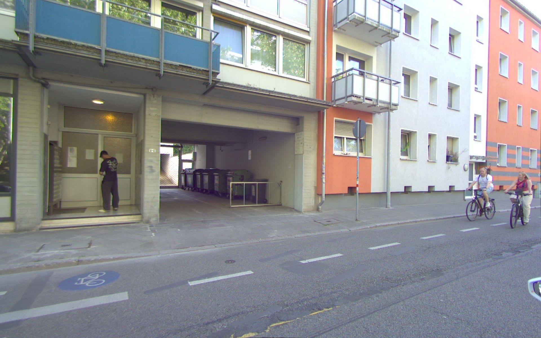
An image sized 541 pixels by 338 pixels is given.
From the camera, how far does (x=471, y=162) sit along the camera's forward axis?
16.9m

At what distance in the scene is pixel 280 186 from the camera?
11.6 metres

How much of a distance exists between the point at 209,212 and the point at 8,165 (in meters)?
4.92

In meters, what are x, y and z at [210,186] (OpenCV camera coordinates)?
(-3.60, 0.85, 16.11)

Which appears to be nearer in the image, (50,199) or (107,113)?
(50,199)

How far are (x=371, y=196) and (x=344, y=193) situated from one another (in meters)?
1.58

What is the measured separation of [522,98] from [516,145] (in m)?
3.31

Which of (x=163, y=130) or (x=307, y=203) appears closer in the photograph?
(x=307, y=203)

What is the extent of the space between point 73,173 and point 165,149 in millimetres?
22417

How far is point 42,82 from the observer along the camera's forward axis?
638 centimetres

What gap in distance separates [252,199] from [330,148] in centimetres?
413

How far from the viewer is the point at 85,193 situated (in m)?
8.84

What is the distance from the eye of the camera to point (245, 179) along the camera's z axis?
44.0ft

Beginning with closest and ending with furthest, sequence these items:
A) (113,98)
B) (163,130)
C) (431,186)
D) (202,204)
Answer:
(113,98)
(202,204)
(163,130)
(431,186)

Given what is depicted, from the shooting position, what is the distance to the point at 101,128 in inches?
357

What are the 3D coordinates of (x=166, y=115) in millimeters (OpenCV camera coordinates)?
(-3135, -1566, 8172)

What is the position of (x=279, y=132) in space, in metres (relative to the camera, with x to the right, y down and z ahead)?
(0.28, -1.55, 11.69)

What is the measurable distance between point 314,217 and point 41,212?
7423mm

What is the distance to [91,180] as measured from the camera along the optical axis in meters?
8.90

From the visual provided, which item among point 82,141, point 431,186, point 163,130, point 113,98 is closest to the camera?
point 113,98

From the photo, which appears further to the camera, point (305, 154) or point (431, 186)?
point (431, 186)

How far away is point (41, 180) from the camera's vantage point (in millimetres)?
6818

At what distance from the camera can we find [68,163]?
860 cm
